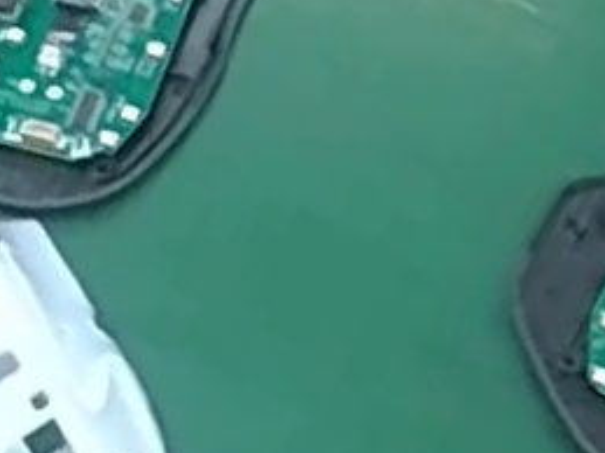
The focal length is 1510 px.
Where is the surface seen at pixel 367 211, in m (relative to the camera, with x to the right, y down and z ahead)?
(0.015, -0.004, 0.354)

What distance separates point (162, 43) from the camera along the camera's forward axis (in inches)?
14.46

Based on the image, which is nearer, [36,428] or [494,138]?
[36,428]

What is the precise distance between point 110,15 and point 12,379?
0.107 meters

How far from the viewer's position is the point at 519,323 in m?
0.337

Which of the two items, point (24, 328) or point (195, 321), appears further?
point (195, 321)

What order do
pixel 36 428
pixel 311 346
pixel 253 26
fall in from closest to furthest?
pixel 36 428, pixel 311 346, pixel 253 26

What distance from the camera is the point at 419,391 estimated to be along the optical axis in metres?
0.333

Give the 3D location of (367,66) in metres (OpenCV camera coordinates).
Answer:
(0.016, -0.040, 0.373)

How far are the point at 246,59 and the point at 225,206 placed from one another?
4.1cm

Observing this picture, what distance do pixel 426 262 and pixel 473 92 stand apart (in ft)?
0.161

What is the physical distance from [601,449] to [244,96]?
11.9 centimetres

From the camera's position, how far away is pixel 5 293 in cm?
30.8

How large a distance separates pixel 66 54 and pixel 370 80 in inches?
2.92

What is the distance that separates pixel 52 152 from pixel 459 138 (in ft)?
0.318

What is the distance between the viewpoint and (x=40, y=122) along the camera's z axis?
35.6 cm

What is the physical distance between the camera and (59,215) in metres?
0.348

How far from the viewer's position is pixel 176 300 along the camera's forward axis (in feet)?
1.119

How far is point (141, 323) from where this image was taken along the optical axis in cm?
33.8

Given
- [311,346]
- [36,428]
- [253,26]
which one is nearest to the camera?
[36,428]

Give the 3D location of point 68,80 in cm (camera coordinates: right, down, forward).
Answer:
(-5.6, -3.5, 36.1)

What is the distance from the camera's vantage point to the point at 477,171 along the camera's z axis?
0.358 m

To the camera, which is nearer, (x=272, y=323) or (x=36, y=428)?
(x=36, y=428)
